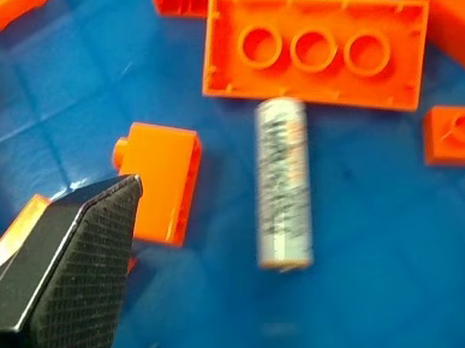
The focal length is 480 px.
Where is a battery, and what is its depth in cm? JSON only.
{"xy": [281, 120], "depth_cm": 12.9}
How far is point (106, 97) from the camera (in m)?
0.146
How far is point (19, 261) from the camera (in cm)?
6.6
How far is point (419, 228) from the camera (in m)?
0.130
